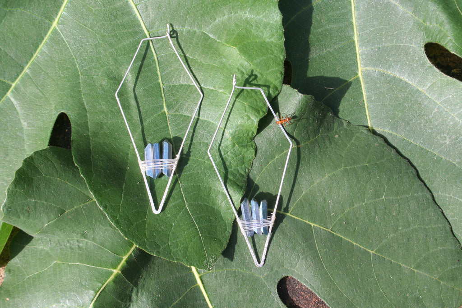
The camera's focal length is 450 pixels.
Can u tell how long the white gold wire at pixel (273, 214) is 7.7 cm.
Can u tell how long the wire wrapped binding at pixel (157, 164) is 1.4 cm.
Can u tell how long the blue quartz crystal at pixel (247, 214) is 1.5 cm.
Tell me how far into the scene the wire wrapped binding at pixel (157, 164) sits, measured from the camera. 16.8 cm.
